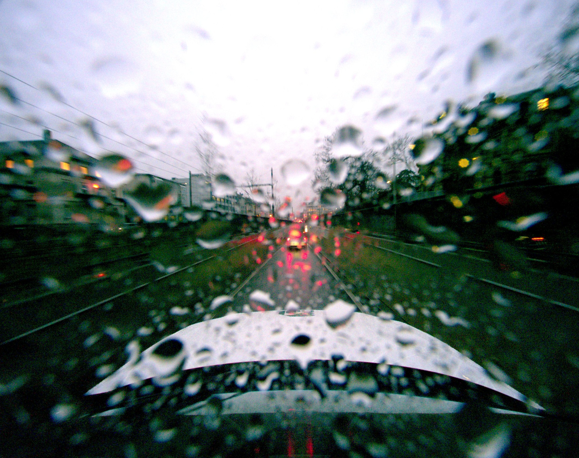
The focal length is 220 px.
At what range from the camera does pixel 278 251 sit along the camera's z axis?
54.6ft

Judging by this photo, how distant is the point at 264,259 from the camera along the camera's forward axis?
11.3m

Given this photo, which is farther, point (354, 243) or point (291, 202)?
point (291, 202)

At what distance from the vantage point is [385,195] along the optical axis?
22618mm

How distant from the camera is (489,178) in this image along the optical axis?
32611 mm

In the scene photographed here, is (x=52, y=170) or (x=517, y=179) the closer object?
(x=52, y=170)

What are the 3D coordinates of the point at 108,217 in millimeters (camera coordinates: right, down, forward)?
(-2514, -138, 2945)

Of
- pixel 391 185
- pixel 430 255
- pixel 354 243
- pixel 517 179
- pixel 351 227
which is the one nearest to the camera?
pixel 430 255

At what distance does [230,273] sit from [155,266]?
12.9 ft

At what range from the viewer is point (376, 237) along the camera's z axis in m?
6.93

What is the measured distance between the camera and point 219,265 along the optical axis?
6.38 metres

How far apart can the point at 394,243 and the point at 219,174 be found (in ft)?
26.5

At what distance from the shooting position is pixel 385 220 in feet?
22.2

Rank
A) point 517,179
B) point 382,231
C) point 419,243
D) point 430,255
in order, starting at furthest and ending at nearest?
point 517,179, point 382,231, point 419,243, point 430,255

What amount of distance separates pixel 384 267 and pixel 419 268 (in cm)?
186

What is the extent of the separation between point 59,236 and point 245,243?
7169mm

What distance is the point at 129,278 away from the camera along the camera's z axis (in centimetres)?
300

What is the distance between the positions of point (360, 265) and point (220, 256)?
548cm

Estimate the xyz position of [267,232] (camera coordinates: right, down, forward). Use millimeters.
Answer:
(-2031, 342, 17076)

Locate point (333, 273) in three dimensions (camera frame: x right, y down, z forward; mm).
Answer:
(1382, 1554, 7458)

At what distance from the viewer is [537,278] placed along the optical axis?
640cm

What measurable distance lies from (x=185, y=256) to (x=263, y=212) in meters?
50.7

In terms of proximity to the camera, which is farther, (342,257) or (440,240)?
(342,257)
